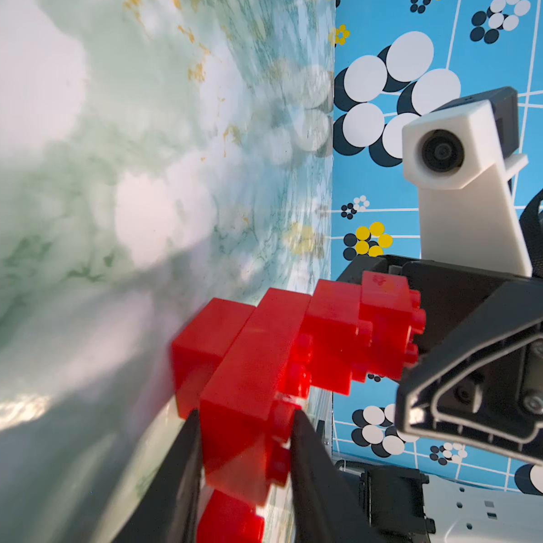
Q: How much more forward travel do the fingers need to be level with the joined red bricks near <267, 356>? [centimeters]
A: approx. 1.1 centimeters
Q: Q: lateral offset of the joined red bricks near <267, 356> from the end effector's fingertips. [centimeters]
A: right: 0.9 centimeters
